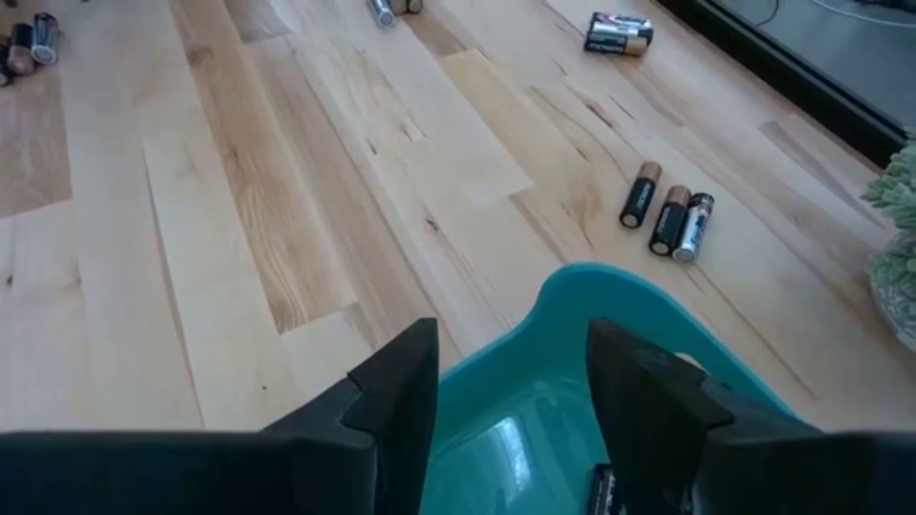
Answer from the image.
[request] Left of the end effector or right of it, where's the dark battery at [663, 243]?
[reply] Right.
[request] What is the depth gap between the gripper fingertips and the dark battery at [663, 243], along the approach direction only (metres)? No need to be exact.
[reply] About 0.16 metres.
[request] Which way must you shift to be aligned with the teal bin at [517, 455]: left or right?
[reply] Right.
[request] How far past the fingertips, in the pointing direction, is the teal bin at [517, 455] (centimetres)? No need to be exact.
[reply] About 7 centimetres.
